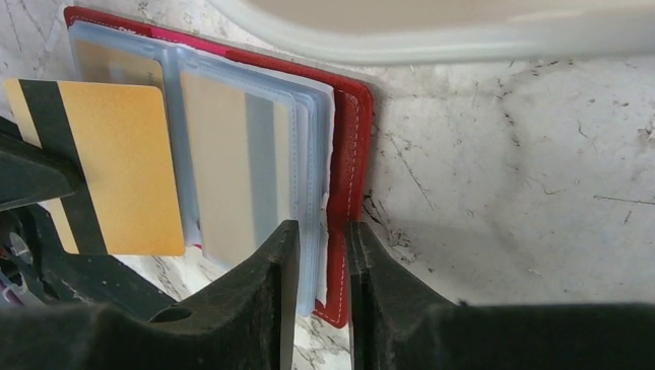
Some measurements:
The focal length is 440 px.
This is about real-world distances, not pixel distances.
distance from the spot at [420, 149] to the spot at [257, 297]:
7.1 cm.
less depth (the spot at [468, 179] vs the spot at [257, 297]):
The spot at [257, 297].
d(the spot at [501, 191], the spot at [56, 72]):
23.2 cm.
the spot at [489, 74] camera depth:
11.2 cm.
Euclidean distance the spot at [489, 74] to the spot at [468, 179]:
3.1 cm.
farther from viewpoint the spot at [151, 8] vs the spot at [501, 191]:
The spot at [151, 8].
closest to lens, the spot at [56, 72] or the spot at [420, 149]:
The spot at [420, 149].
